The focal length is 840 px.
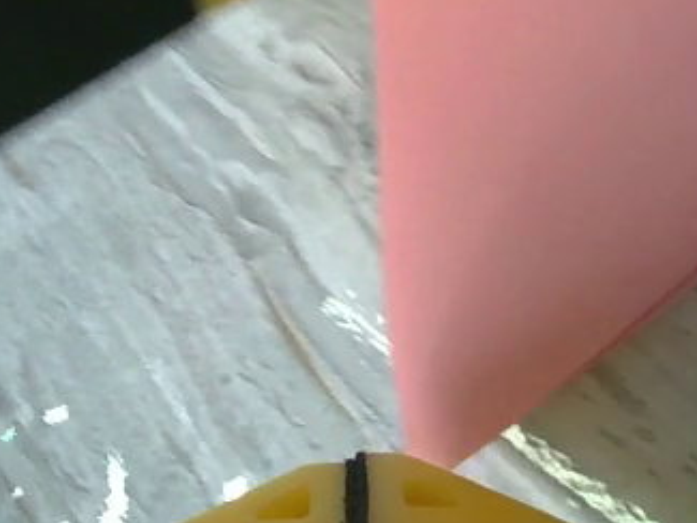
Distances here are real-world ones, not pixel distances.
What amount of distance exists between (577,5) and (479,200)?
0.081 feet

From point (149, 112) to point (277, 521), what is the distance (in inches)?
3.04

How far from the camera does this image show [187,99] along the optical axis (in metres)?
0.124

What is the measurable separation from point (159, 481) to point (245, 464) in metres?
0.040

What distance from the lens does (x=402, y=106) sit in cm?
9.4

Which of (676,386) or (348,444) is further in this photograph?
(348,444)

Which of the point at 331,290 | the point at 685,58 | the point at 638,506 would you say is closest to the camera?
the point at 685,58

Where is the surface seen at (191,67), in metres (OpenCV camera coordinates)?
(-0.023, -0.028, 0.120)

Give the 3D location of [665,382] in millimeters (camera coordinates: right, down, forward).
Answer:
(31, 12, 83)

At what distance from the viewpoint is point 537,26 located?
0.078 meters

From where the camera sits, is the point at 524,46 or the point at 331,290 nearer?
the point at 524,46

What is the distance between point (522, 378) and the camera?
3.78 inches

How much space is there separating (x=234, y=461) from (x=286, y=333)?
0.125ft

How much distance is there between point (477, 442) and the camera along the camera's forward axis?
0.347ft

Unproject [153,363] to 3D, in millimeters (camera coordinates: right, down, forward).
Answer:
(-38, 19, 165)

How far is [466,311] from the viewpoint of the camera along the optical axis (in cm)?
9.9

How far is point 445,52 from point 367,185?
2.2 cm

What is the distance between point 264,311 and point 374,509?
5.4cm

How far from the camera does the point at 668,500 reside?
0.289ft

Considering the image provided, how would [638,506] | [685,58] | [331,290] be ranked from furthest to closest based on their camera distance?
[331,290] → [638,506] → [685,58]

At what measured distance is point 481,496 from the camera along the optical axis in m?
0.081

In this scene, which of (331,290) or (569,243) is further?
(331,290)

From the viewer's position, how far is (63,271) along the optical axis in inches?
7.11
